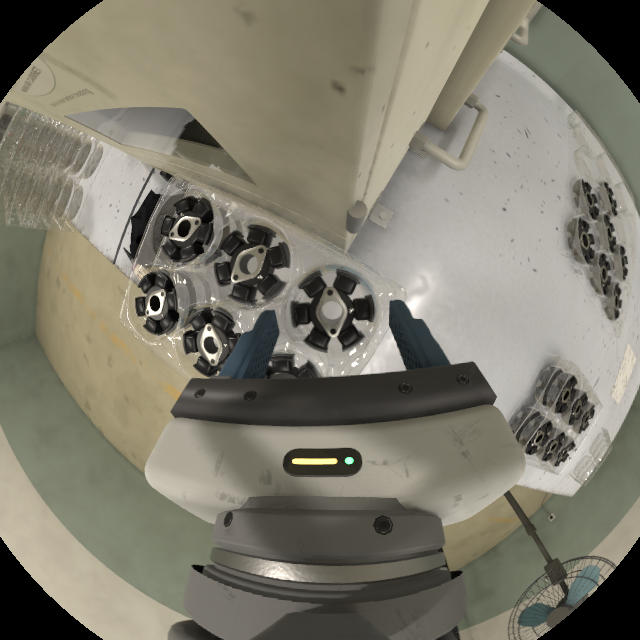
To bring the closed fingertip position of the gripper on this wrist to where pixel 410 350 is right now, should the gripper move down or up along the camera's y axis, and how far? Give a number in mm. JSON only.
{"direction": "down", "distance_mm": 17}

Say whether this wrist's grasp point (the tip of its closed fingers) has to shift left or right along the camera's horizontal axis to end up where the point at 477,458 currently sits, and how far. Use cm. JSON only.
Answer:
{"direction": "right", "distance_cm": 2.9}

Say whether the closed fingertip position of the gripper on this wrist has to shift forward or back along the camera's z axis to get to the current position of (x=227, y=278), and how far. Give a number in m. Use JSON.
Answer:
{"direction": "forward", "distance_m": 0.023}

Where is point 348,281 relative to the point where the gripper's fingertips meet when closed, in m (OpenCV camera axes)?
(0.013, -0.028, 0.015)

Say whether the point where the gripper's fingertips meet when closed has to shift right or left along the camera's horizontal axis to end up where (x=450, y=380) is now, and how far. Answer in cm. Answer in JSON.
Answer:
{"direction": "right", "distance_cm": 3.4}

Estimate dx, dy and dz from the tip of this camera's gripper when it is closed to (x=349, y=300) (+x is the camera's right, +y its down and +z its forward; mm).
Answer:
(14, -13, 20)

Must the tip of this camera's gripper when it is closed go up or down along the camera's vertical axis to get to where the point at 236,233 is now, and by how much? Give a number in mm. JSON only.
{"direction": "up", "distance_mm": 72}

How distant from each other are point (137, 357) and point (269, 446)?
168.1 cm

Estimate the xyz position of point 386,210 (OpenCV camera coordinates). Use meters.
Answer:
(0.079, -0.130, 0.248)

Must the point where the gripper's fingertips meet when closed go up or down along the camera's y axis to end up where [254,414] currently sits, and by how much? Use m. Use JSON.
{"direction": "down", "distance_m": 0.031}

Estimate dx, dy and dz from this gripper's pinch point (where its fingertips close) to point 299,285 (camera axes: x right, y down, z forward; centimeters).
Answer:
(-2.6, -2.6, 2.3)

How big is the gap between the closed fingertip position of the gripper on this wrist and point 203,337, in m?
0.123

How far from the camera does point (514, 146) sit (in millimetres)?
207

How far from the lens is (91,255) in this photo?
3.731ft

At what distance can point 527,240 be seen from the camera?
233mm

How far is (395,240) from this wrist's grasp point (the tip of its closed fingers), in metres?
0.152

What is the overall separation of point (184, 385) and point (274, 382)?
4.664 ft

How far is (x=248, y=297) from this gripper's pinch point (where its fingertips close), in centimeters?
7.5

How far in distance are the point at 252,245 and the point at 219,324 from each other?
0.244ft

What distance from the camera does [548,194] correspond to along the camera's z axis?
0.697 feet
